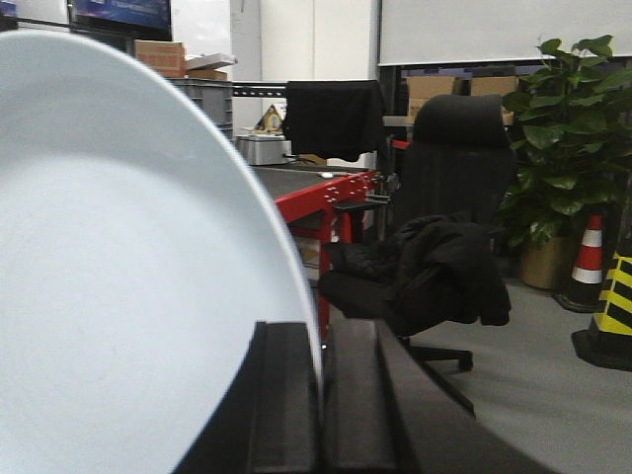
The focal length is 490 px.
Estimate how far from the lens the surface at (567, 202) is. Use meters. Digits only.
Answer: 2.475
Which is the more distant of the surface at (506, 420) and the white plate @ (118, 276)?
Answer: surface at (506, 420)
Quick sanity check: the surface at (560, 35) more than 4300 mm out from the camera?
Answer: no
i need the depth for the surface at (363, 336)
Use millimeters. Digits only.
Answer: 106
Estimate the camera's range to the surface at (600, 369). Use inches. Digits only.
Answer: 80.1
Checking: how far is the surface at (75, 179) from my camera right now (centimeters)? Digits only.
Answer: 16.4
